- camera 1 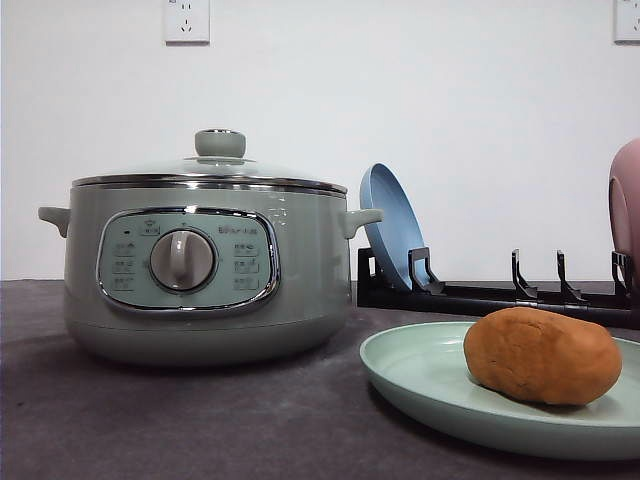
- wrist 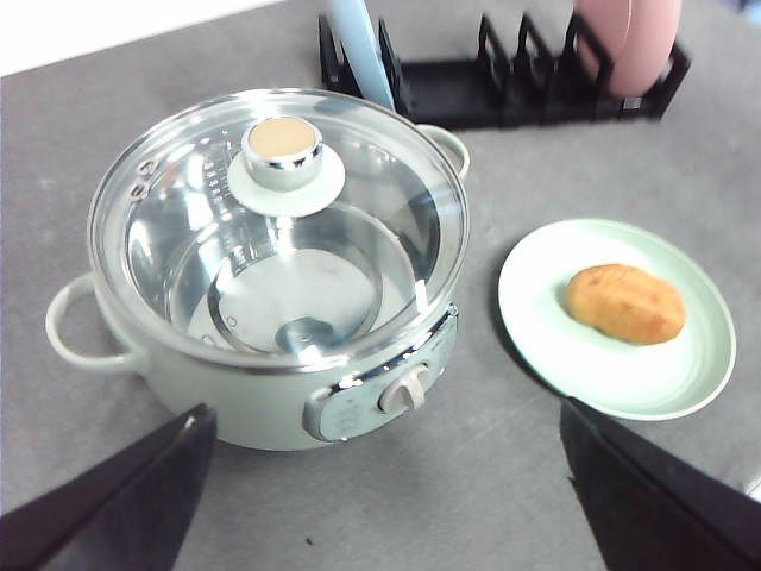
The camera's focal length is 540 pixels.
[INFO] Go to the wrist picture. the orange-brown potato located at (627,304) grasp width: 2.4 in
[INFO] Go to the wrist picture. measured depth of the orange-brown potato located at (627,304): 17.3 in
